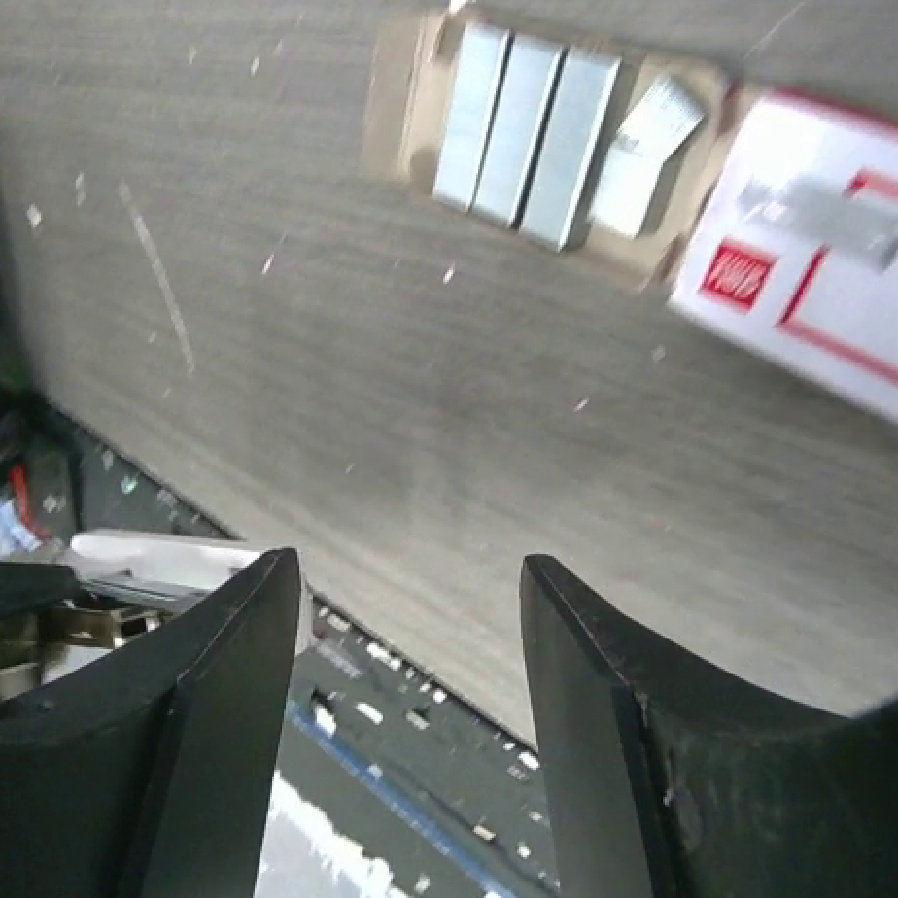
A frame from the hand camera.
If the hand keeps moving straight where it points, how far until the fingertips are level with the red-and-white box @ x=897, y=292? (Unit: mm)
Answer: 15 mm
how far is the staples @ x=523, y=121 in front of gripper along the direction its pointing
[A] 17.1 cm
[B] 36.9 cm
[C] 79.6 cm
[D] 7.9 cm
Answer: D
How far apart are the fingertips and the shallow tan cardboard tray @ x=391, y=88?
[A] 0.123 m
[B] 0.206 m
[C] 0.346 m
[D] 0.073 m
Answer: A
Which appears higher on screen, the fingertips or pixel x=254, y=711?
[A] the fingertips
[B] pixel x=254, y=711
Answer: A
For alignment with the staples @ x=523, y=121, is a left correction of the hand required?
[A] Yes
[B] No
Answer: B
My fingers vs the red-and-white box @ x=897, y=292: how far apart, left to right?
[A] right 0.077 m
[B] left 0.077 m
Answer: A
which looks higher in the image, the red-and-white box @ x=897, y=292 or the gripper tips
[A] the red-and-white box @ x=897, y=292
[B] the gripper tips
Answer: A
